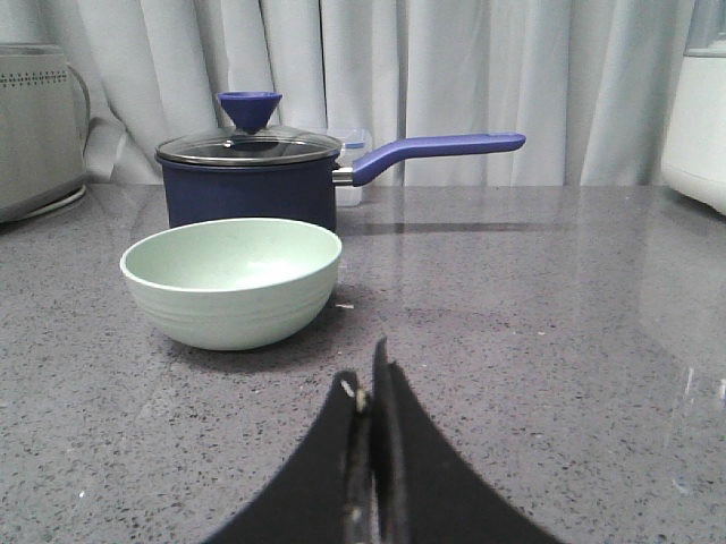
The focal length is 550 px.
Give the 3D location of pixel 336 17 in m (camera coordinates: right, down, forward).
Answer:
(-0.039, -0.308, 0.709)

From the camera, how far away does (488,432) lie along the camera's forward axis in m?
0.258

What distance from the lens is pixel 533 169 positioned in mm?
756

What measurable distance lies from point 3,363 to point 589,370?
0.340 m

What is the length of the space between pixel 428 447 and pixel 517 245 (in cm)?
45.0

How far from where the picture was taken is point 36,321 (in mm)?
389

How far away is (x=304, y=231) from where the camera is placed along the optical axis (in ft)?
1.314

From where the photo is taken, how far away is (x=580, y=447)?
0.248 meters

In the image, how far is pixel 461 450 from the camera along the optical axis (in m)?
0.247

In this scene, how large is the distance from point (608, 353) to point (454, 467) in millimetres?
277

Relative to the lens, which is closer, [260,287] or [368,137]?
[260,287]

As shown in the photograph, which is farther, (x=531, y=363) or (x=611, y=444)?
(x=531, y=363)

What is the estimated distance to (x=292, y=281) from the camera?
0.297m

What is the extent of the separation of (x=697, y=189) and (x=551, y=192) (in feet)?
0.534

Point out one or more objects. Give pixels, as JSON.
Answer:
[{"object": "green bowl", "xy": [229, 282]}]

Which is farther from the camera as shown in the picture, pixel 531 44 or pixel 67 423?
pixel 531 44

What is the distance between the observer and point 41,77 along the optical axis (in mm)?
632

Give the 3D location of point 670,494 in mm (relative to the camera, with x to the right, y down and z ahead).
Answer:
(119, 92, 219)
